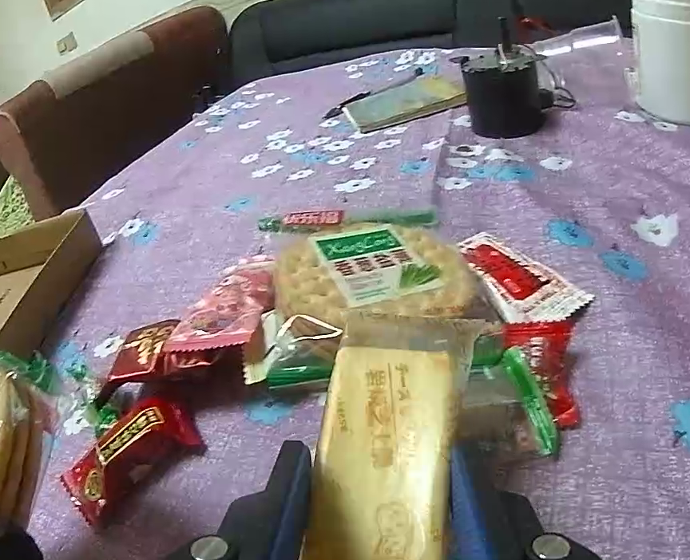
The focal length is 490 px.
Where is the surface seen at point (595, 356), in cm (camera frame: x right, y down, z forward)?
(9.5, 2.8, 16.7)

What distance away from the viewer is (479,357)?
15.9 cm

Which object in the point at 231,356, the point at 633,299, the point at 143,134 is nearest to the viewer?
the point at 633,299

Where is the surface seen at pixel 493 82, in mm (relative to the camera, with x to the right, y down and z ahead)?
(103, -144, 320)

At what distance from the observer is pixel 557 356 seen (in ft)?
0.53

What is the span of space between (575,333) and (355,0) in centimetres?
146.6

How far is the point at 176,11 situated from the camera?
179.9 cm

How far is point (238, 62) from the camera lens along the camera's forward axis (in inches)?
61.36

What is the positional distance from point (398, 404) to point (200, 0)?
2.10 m

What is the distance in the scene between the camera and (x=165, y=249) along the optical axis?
33.7 centimetres

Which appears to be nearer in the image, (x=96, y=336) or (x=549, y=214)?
(x=549, y=214)

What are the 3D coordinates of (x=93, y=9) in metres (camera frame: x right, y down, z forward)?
(-1.236, -1.339, 1.905)

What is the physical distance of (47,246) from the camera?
374mm

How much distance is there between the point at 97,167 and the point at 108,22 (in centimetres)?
116.0

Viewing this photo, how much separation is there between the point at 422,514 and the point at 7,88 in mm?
3485

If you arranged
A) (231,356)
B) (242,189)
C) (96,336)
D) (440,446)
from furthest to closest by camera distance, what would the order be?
(242,189) → (96,336) → (231,356) → (440,446)

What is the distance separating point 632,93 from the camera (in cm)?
34.6

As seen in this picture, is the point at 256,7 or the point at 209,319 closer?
the point at 209,319

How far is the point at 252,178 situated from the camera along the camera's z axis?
15.65 inches

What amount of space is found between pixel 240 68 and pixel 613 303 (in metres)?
1.64

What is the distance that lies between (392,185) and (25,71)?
3.06 metres

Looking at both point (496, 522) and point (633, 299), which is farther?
point (633, 299)

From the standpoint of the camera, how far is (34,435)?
111mm
